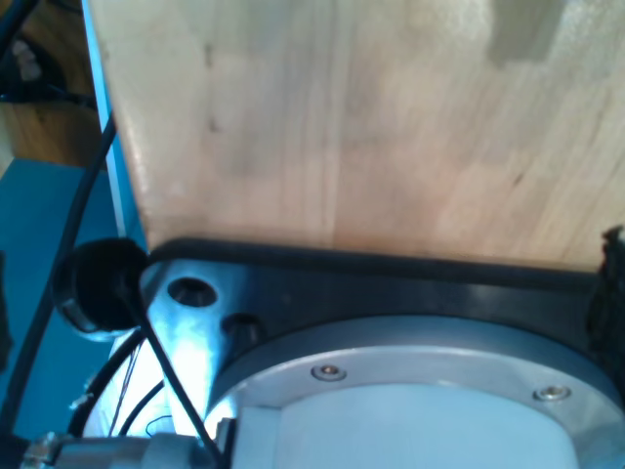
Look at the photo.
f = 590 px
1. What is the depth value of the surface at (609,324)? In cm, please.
12.6 cm from the camera.
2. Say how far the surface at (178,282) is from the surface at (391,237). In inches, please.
The distance is about 2.0 in.
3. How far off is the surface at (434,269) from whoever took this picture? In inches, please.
Approximately 5.1 in.
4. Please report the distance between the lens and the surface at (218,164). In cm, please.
I'd say 11.6 cm.
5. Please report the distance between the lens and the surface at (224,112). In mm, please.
It's 107 mm away.
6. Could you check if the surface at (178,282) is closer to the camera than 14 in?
yep
